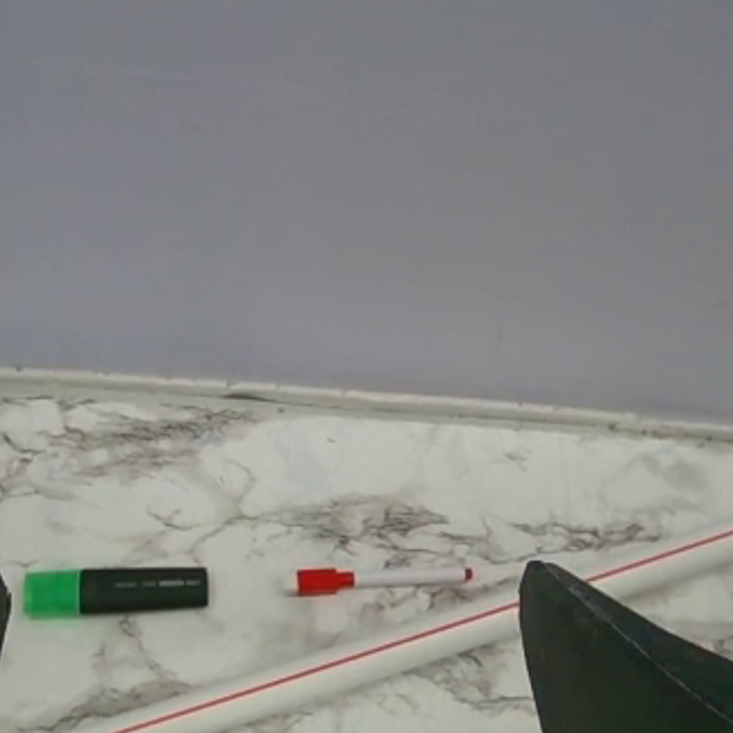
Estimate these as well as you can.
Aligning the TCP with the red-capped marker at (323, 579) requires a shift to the right.
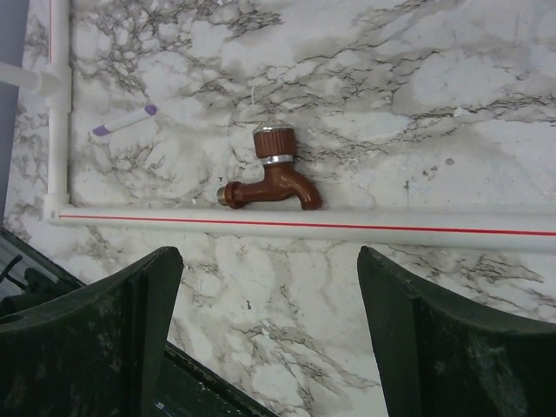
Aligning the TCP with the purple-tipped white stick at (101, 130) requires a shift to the left.
